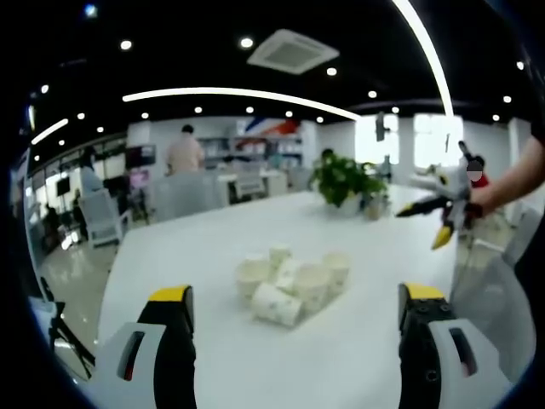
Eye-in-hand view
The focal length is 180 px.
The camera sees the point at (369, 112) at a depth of 4.91 meters.
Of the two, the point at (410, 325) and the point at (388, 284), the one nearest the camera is the point at (410, 325).
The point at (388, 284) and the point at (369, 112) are 6.11 meters apart.
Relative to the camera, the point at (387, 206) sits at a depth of 0.82 meters.
